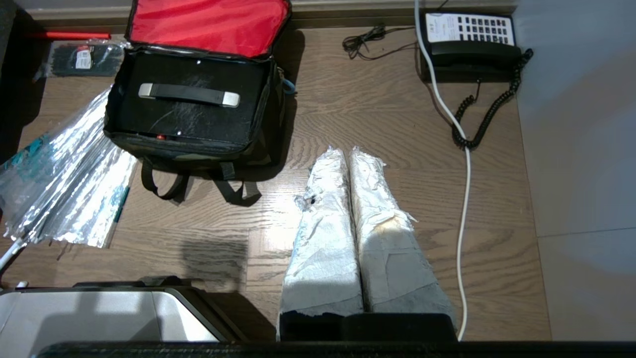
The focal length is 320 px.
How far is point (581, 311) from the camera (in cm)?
55.5
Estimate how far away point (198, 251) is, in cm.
69.5
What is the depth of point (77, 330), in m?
0.421
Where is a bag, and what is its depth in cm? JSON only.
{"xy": [195, 107], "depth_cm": 60.6}
